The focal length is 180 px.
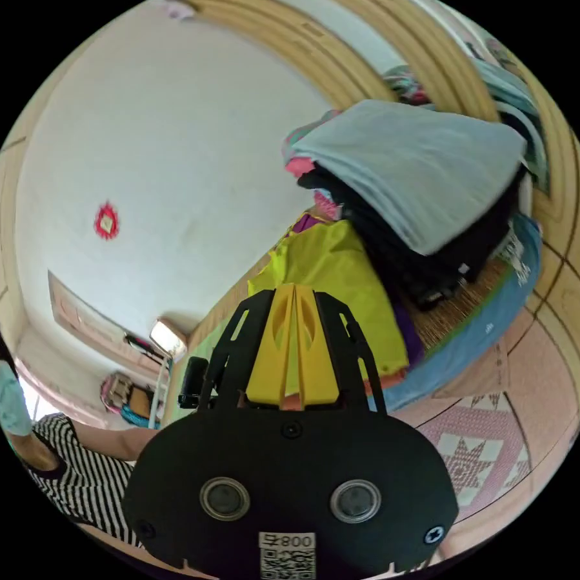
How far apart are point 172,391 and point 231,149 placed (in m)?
1.770

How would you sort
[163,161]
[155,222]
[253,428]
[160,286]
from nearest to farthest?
1. [253,428]
2. [163,161]
3. [155,222]
4. [160,286]

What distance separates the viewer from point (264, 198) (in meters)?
0.941

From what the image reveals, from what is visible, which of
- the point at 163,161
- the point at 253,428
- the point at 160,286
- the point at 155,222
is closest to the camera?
the point at 253,428

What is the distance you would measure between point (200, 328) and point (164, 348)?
1.796ft

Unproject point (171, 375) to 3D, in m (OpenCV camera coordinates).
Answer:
(-1.118, 0.798, 1.378)

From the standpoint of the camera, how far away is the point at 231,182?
0.847 meters

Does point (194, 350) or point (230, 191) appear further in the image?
point (194, 350)

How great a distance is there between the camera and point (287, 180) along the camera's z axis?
89.3 cm

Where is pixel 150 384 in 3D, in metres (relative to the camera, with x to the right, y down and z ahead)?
(-2.123, 1.437, 2.039)

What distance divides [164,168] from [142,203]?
0.255 meters

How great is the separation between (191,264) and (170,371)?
3.713 ft

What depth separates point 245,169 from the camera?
0.812 m

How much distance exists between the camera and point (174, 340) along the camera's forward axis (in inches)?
54.43

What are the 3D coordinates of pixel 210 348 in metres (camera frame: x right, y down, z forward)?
(-0.518, 0.378, 1.070)

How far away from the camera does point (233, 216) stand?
97.4 centimetres

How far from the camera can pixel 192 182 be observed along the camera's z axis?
79.7 centimetres

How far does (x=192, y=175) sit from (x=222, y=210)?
26.8 centimetres

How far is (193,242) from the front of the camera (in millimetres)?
1020

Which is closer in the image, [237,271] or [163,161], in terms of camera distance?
[163,161]

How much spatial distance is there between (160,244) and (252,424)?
1290 millimetres

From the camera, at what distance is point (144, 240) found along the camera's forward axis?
0.930m

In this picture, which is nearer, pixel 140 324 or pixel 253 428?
pixel 253 428
